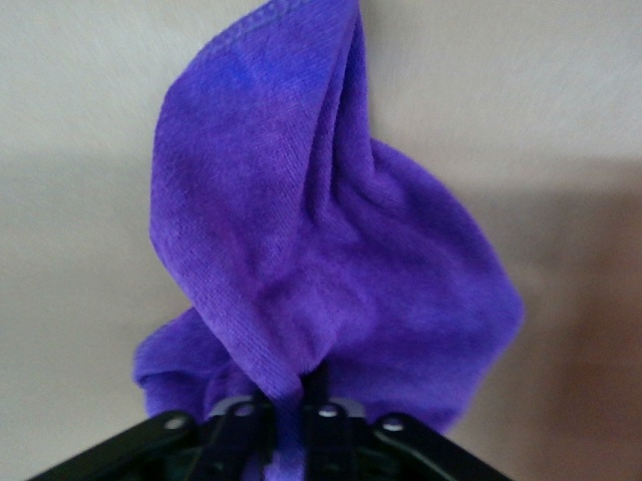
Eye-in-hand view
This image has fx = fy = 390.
Q: Estimate how far from the lens pixel (576, 159) is. Round it. Spell it out.
A: six inches
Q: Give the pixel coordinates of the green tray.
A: no green tray in this image
Q: From this vantage point, how far off is pixel (471, 295)? Round it. Spell it out.
A: six inches
